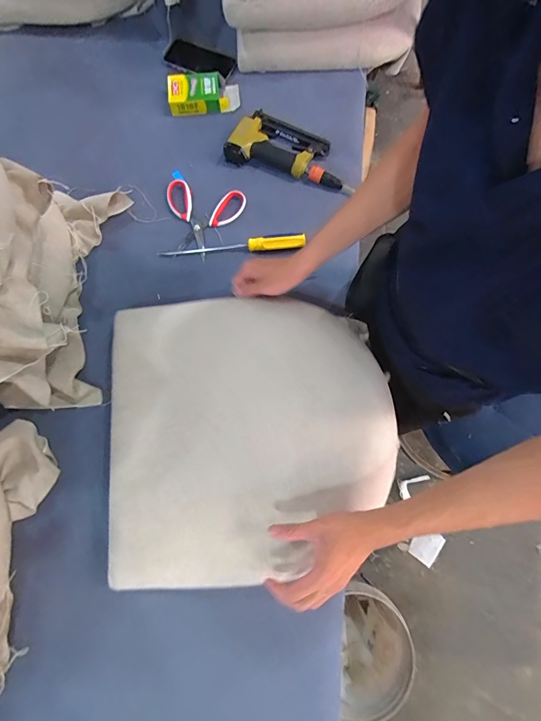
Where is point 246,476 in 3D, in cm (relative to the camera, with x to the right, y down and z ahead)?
(-3.6, 17.4, 52.2)

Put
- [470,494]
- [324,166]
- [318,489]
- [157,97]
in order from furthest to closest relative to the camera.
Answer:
1. [157,97]
2. [324,166]
3. [318,489]
4. [470,494]

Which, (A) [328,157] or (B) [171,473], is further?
(A) [328,157]

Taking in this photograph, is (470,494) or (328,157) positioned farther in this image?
(328,157)

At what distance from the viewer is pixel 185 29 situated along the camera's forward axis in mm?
825

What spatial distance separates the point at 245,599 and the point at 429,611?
100.0 cm

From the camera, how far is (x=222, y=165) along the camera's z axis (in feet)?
2.477

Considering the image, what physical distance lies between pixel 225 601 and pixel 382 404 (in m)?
0.415

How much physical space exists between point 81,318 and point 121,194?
0.866ft

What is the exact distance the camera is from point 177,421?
53.8 cm

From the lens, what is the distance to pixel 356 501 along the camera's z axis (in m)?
0.498

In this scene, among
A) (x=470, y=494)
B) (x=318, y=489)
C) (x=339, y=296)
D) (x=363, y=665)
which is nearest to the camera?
(x=470, y=494)

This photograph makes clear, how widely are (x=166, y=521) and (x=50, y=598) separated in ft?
0.820

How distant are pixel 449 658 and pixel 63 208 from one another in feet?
5.872

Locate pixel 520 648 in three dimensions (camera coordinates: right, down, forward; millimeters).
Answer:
(884, 1018, 1234)

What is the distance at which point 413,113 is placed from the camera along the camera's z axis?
164.5 centimetres

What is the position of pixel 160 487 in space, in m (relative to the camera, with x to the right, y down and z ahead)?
(-0.164, 0.189, 0.519)

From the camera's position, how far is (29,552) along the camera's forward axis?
1.881 feet

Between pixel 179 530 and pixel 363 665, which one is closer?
pixel 179 530

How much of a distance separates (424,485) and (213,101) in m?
1.357

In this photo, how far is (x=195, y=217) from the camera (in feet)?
2.346

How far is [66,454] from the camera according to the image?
0.620 meters

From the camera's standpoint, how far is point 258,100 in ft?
2.534
